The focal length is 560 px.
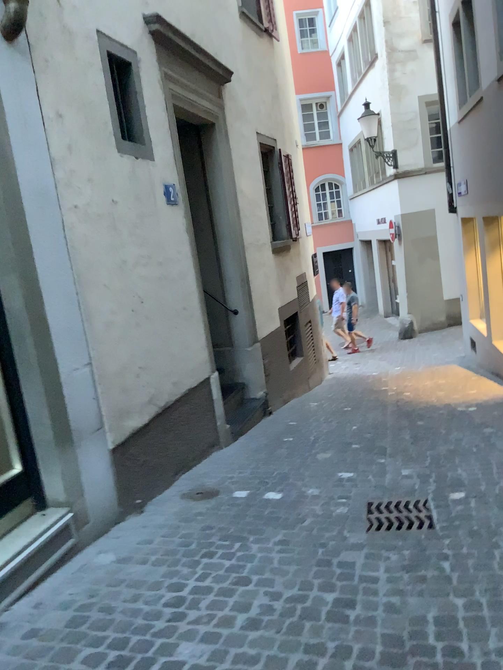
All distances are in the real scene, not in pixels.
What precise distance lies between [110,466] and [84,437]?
39 centimetres

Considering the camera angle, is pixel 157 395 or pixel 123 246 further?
pixel 157 395

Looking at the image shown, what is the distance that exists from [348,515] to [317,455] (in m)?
1.26

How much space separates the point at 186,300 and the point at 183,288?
0.11m

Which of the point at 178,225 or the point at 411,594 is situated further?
the point at 178,225

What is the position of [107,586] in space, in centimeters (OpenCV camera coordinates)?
(-66, 119, 256)

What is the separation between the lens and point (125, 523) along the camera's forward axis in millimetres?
3266

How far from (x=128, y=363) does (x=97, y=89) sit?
5.83ft

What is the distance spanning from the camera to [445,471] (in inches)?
154

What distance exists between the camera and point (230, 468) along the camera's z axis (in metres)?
4.28

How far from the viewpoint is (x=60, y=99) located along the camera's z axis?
3.16m

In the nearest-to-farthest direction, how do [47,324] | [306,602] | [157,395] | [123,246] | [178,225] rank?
[306,602]
[47,324]
[123,246]
[157,395]
[178,225]

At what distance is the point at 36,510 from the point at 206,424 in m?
1.99

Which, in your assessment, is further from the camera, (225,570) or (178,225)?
(178,225)

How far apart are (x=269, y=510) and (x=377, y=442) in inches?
66.7

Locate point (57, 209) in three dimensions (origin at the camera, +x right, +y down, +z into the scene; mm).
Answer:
(-1053, -647, 3045)

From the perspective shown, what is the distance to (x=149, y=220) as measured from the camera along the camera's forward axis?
13.3 ft

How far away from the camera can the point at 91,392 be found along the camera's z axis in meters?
3.20

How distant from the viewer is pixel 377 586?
245cm

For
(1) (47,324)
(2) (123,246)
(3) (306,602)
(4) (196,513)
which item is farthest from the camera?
(2) (123,246)

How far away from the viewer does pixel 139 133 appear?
409 cm

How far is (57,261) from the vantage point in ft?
9.91

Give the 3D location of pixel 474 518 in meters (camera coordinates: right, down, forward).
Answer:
(1.24, 1.06, 3.09)
